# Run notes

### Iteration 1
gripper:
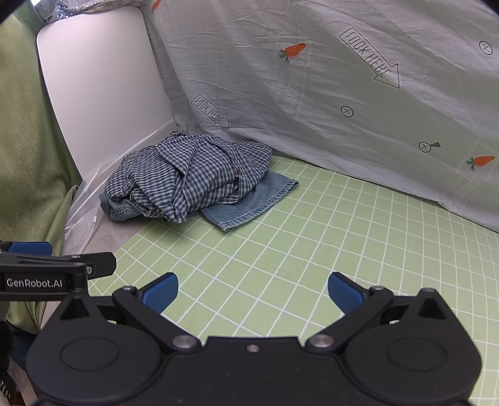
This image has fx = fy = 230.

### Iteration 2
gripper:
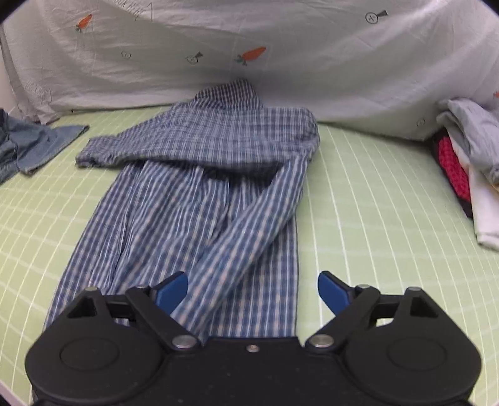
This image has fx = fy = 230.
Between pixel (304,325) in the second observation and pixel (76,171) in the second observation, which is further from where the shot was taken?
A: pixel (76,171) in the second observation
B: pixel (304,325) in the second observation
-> A
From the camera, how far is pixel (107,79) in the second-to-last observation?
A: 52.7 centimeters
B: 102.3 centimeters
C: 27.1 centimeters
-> A
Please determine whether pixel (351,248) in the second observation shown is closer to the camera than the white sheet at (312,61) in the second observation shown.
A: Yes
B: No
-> A
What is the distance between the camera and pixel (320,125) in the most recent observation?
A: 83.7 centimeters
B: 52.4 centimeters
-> B
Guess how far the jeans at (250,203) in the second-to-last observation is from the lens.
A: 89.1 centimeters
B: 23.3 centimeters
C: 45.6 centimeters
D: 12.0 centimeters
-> C
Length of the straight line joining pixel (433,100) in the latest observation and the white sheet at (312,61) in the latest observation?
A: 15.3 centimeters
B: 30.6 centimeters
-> B
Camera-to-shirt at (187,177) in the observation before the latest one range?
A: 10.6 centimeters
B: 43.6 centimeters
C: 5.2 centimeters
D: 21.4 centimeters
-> B
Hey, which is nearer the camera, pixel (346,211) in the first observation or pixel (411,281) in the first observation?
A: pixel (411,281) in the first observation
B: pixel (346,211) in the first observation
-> A
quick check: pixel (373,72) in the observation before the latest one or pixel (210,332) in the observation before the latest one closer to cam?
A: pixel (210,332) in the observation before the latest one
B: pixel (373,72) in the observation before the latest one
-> A
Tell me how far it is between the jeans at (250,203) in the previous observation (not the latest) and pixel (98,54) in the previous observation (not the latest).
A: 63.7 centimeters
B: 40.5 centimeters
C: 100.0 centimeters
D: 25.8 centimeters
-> A
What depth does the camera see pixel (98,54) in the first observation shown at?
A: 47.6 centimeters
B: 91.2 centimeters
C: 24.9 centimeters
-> A
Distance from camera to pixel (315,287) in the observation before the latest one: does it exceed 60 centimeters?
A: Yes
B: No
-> B
